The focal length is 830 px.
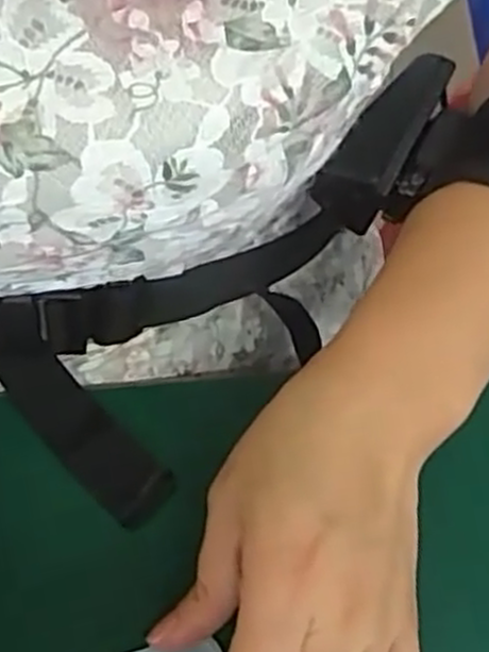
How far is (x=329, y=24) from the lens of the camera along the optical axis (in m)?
0.192

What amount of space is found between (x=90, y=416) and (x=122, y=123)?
0.494ft

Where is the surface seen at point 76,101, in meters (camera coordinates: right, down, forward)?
(-0.037, -0.049, 0.188)

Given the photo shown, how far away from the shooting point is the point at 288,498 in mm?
238

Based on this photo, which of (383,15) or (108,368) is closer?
(383,15)

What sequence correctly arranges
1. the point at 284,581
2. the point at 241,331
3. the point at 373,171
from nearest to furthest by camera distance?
the point at 284,581, the point at 373,171, the point at 241,331

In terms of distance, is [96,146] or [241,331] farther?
[241,331]

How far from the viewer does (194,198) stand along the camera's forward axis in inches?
7.89

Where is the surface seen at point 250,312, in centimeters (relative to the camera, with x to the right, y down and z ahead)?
(0.3, -0.6, 36.7)

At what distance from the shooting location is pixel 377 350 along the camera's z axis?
0.859ft

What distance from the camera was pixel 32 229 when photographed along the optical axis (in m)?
0.201

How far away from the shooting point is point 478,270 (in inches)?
10.67

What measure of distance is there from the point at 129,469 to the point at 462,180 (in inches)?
6.15

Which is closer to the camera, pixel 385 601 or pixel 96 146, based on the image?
pixel 96 146

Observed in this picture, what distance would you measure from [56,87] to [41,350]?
146 mm

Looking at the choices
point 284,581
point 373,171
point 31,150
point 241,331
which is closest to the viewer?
point 31,150

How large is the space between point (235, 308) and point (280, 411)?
10.1cm

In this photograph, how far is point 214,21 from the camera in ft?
0.624

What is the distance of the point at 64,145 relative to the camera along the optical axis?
18.5 cm

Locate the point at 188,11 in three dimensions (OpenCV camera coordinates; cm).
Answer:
(-1.2, -6.8, 18.8)

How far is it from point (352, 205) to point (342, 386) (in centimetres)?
8.8

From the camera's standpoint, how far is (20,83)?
0.617ft
